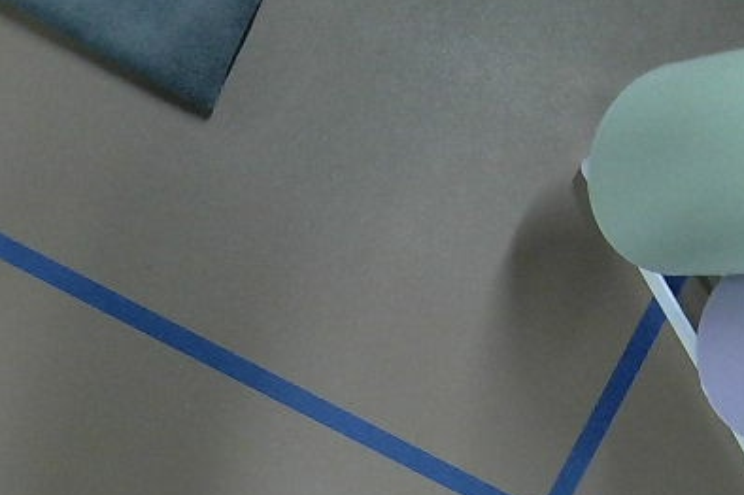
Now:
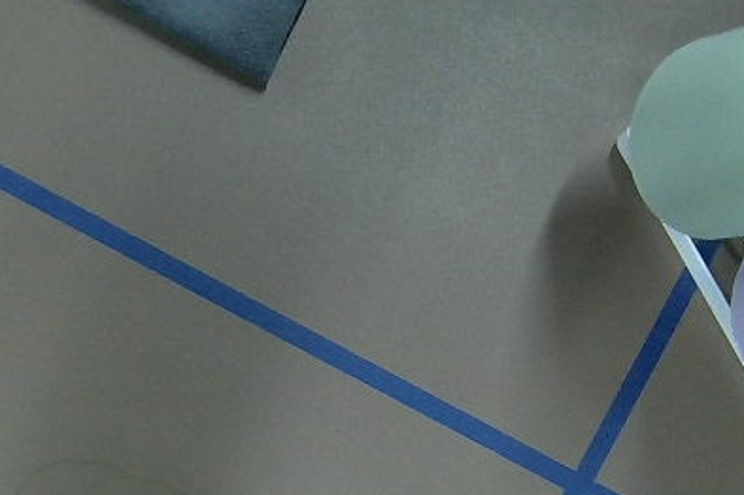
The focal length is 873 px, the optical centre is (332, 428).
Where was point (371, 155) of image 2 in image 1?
[323, 184]
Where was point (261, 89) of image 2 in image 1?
[206, 116]
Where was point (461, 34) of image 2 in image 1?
[417, 56]
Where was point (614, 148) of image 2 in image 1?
[578, 174]
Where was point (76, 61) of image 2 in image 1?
[11, 88]
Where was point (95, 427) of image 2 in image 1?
[38, 473]
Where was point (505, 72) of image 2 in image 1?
[463, 95]
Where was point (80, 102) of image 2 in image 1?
[16, 132]
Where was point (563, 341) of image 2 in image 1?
[527, 375]
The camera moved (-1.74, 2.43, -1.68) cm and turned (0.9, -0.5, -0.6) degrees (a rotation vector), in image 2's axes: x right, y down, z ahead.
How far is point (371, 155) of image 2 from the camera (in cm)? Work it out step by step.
Same point in image 1: (323, 184)
Lens distortion: small
Without the rotation = (323, 184) rotated by (-0.9, 0.5, 0.6) degrees = (333, 199)
Shift in y = 199 - 155 = 44 px
Pixels from centre = 199 - 428 = -229 px
Depth = (focal length × move down - pixels from centre × move ahead) / shift = (873 × 2.43 - (-229) × (-1.68)) / 44 = (2121.39 - 384.72) / 44 = 1736.67 / 44 = 39.5 cm
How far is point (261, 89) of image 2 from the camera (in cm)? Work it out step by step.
Same point in image 1: (206, 116)
Lens distortion: small
Without the rotation = (206, 116) rotated by (-0.9, 0.5, 0.6) degrees = (218, 130)
Shift in x = 218 - 261 = -43 px
Pixels from centre = 218 - 332 = -114 px
Depth = (focal length × move right - pixels from centre × move ahead) / shift = (873 × (-1.74) - (-114) × (-1.68)) / (-43) = (-1519.02 - 191.52) / (-43) = -1710.54 / (-43) = 39.8 cm
